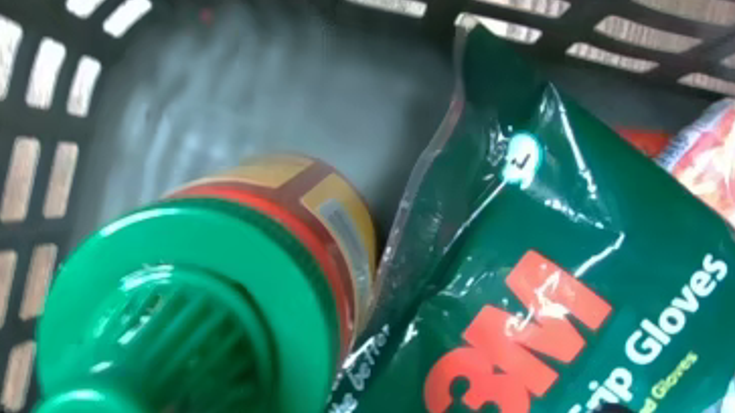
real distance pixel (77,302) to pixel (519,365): 121 millimeters
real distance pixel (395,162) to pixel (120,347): 156 millimeters
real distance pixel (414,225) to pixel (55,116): 115 millimeters
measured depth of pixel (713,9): 160 millimeters
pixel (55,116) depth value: 195 millimeters
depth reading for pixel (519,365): 183 millimeters
